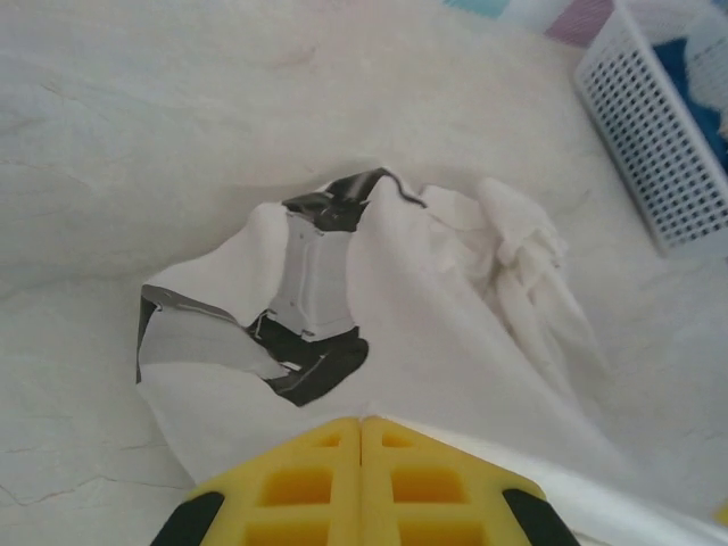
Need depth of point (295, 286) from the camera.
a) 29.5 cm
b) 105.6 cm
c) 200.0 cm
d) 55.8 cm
a) 29.5 cm
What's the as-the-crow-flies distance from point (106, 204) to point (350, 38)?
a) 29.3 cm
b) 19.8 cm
a) 29.3 cm
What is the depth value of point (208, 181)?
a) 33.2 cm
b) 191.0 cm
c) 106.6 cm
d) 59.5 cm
a) 33.2 cm
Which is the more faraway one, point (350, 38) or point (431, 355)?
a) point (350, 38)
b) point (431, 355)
a) point (350, 38)
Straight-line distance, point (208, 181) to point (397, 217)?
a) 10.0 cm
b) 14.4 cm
b) 14.4 cm
